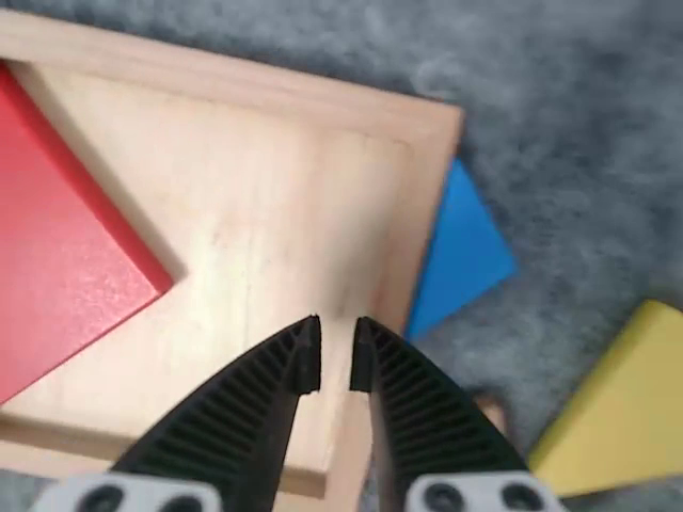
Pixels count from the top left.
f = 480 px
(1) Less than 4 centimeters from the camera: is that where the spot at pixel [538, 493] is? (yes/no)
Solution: no
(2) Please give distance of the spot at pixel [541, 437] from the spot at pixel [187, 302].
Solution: 10.9 centimeters
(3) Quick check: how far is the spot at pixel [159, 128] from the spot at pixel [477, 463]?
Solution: 10.2 centimeters
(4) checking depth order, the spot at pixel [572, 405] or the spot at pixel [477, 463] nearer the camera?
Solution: the spot at pixel [477, 463]
